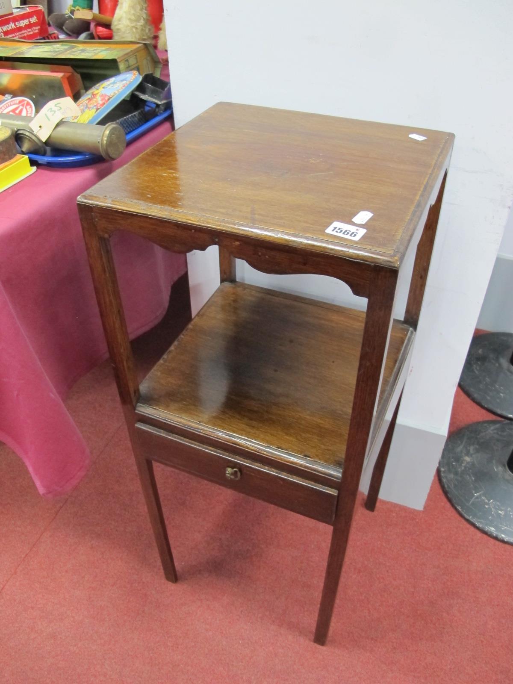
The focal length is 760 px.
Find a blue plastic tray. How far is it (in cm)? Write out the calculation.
Location: (87, 157)
Edges: (39, 163), (172, 111)
Span in the image = √((172 - 39)² + (163 - 111)²) = 143 px
True span ≈ 24.3 cm
Depth = focal length · true span / span in the image = 760 · 24.3 / 143 = 129.1 cm
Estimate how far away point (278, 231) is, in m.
0.919
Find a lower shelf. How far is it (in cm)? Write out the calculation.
Location: (267, 379)
Edges: (140, 387), (401, 369)
Span in the image = √((401 - 140)² + (387 - 369)²) = 262 px
True span ≈ 42.2 cm
Depth = focal length · true span / span in the image = 760 · 42.2 / 262 = 122.4 cm
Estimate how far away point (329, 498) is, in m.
1.121
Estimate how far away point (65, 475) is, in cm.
133.3
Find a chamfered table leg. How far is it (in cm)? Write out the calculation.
Location: (123, 372)
Edges: (87, 208), (169, 580)
Span in the image = √((169 - 87)² + (580 - 208)²) = 381 px
True span ≈ 56.5 cm
Depth = focal length · true span / span in the image = 760 · 56.5 / 381 = 112.7 cm
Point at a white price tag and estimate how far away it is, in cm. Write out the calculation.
Location: (53, 116)
Edges: (33, 131), (72, 101)
Span in the image = √((72 - 33)² + (131 - 101)²) = 49 px
True span ≈ 8.4 cm
Depth = focal length · true span / span in the image = 760 · 8.4 / 49 = 130.3 cm
